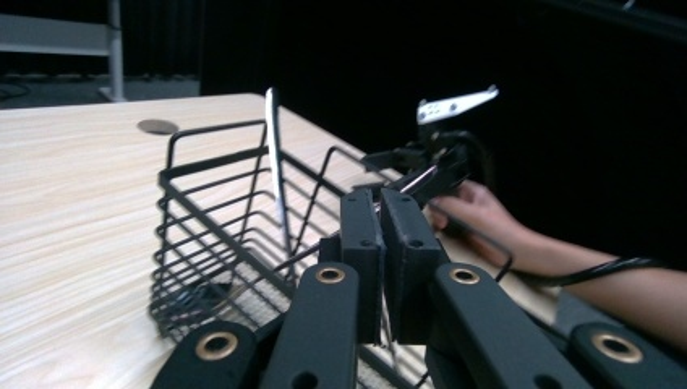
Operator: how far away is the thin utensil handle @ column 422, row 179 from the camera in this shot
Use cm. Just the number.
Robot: 37.1
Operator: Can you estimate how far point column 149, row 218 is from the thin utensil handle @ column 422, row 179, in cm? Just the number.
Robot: 26.9
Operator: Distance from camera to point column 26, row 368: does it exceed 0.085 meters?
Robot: yep
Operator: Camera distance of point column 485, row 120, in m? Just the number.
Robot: 1.222
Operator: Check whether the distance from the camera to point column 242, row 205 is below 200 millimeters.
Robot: nope
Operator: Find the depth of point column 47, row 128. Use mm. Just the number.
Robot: 394
